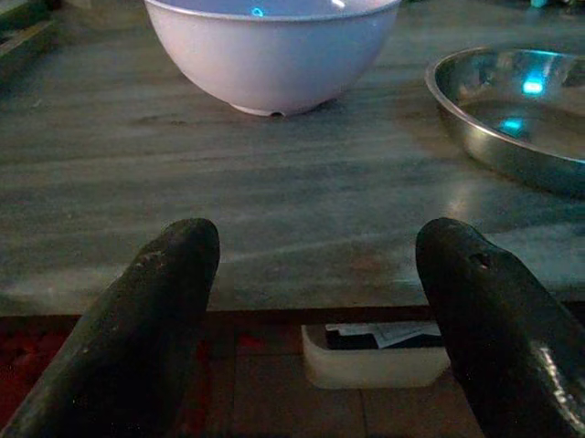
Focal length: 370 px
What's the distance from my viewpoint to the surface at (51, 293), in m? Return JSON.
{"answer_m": 0.13}
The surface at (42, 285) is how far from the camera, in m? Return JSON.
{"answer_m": 0.14}
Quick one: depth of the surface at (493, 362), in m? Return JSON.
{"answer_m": 0.07}
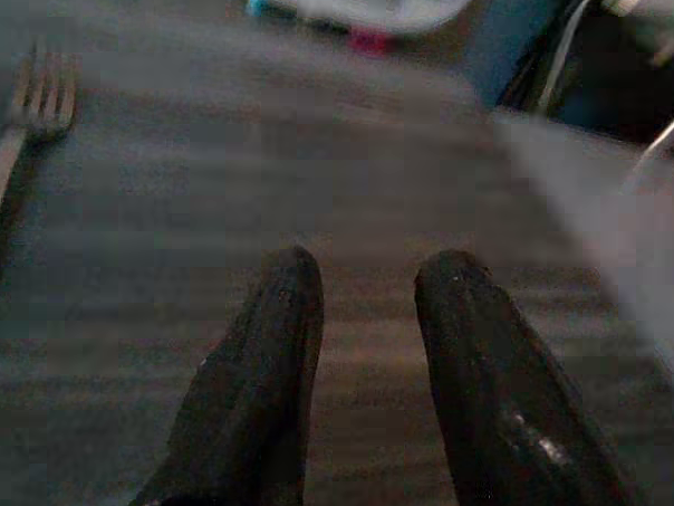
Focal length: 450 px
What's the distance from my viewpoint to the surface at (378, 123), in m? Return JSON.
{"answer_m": 0.27}
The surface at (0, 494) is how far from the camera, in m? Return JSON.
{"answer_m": 0.10}
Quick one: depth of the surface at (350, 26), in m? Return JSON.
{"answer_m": 0.38}
